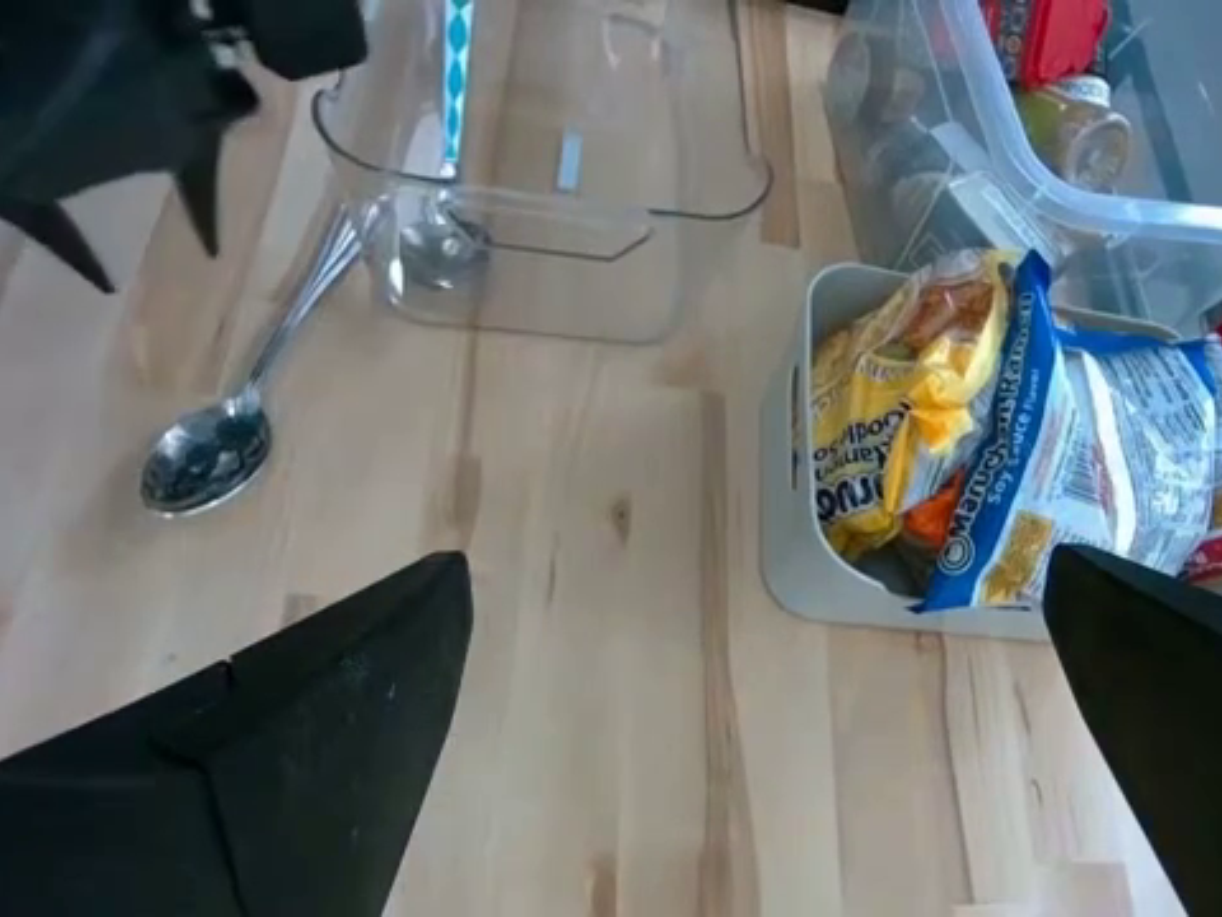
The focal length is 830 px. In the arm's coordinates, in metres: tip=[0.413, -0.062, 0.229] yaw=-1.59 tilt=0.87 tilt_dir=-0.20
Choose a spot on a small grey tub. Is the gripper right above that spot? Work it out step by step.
Small grey tub: at (838, 566)
Where the gripper would land: (598, 789)
Gap right in the picture ≈ 0.077 m
Gap up in the picture ≈ 0.070 m
Picture right, in the arm's axes = (cos(yaw), sin(yaw)) = (cos(-1.59), sin(-1.59)) = (-0.019, -1.000)
Picture up, in the arm's axes = (-sin(yaw), cos(yaw)) = (1.000, -0.019)
Move = gap right * picture right + gap up * picture up = 0.077 * (-0.019, -1.000) + 0.070 * (1.000, -0.019) = (0.069, -0.078) m
Target = tip + move = (0.413, -0.062) + (0.069, -0.078) = (0.482, -0.140) m
Distance to move = sqrt(0.069^2 + (-0.078)^2) = 0.104 m
Lined up (within 0.02 m)? 0.104 >= 0.02, so no
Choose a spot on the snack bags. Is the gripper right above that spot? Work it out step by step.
Snack bags: at (1039, 447)
Where the gripper would land: (598, 789)
Gap right in the picture ≈ 0.138 m
Gap up in the picture ≈ 0.104 m
Picture right, in the arm's axes = (cos(yaw), sin(yaw)) = (cos(-1.59), sin(-1.59)) = (-0.019, -1.000)
Picture up, in the arm's axes = (-sin(yaw), cos(yaw)) = (1.000, -0.019)
Move = gap right * picture right + gap up * picture up = 0.138 * (-0.019, -1.000) + 0.104 * (1.000, -0.019) = (0.101, -0.140) m
Target = tip + move = (0.413, -0.062) + (0.101, -0.140) = (0.514, -0.202) m
Distance to move = sqrt(0.101^2 + (-0.140)^2) = 0.173 m
Lined up (within 0.02 m)? 0.173 >= 0.02, so no
